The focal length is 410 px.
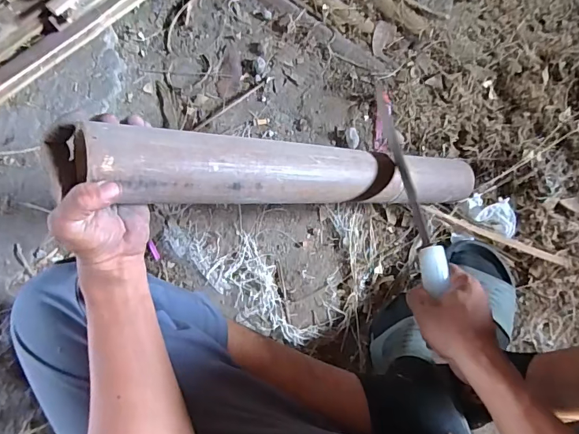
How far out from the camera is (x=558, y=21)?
2.695ft

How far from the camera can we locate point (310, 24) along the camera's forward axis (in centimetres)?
82.5

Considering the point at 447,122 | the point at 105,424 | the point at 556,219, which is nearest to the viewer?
the point at 105,424

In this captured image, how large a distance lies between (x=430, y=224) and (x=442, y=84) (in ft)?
0.95

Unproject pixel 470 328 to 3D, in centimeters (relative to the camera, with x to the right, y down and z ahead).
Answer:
(17.8, 10.9, 40.9)

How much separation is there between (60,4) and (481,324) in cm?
81.1

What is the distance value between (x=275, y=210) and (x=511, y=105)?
498 mm

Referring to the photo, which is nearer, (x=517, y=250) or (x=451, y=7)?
(x=517, y=250)

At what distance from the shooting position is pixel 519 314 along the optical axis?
676 mm

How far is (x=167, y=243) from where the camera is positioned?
69.5 cm

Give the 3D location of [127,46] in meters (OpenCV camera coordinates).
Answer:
(-0.310, -0.327, 0.794)

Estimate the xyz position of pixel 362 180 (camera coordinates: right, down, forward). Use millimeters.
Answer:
(94, -47, 539)

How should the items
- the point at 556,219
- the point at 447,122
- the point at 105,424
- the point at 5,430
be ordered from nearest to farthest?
1. the point at 105,424
2. the point at 5,430
3. the point at 556,219
4. the point at 447,122

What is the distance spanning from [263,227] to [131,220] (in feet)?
1.06

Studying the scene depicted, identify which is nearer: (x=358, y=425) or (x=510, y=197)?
(x=358, y=425)

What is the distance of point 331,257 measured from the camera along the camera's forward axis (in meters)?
0.70

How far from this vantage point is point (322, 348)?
0.68 m

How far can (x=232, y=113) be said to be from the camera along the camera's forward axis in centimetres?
78.0

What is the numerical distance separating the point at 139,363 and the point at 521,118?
30.34 inches

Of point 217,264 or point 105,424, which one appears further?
point 217,264

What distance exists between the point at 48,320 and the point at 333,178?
0.35 metres

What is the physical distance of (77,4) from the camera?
73.1 centimetres

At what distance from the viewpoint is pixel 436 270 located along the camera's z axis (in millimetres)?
474
